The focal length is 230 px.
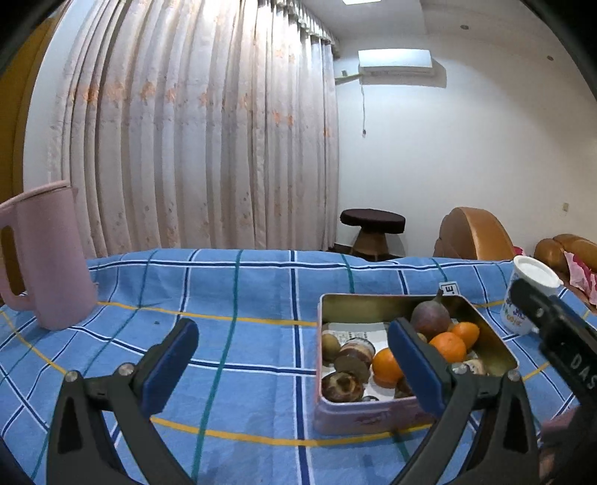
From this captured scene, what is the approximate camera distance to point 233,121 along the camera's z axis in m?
1.129

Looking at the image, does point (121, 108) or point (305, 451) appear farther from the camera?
point (121, 108)

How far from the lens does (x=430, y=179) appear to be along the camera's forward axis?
194.4 centimetres

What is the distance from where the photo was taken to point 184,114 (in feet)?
3.018

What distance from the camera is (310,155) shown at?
6.272 feet

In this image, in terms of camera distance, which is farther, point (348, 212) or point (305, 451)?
point (348, 212)

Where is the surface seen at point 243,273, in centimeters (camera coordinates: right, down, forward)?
(-6.6, 2.6, 30.9)

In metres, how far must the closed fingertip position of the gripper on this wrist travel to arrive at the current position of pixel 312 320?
0.161

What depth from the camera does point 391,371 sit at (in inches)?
6.79

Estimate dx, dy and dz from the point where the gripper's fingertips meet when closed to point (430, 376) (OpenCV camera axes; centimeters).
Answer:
(4.9, 0.8, -6.9)

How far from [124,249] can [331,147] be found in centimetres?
210.1

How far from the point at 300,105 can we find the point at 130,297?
1956 millimetres

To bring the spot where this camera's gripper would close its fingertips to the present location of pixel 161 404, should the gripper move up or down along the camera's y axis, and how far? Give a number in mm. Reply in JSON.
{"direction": "down", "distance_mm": 20}

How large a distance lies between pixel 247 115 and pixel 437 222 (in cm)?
205.8

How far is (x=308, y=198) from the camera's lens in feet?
6.626

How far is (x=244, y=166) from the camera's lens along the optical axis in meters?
1.244

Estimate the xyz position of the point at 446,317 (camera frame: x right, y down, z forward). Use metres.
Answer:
(0.181, 0.073, 0.215)

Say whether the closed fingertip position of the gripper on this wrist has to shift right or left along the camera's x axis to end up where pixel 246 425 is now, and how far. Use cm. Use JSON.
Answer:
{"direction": "left", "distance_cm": 3.6}

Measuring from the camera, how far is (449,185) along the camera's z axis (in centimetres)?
185.4

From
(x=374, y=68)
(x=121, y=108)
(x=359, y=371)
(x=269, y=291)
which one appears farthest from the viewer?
(x=374, y=68)

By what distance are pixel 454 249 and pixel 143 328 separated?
1637mm

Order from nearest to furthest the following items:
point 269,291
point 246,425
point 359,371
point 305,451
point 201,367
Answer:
point 305,451, point 246,425, point 359,371, point 201,367, point 269,291

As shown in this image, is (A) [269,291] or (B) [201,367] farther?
(A) [269,291]

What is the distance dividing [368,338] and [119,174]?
101.1 cm

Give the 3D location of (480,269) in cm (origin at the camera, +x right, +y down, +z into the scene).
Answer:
(32.5, 2.4, 29.4)

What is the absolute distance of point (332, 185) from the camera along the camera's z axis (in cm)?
231.7

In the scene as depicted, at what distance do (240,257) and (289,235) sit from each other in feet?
5.107
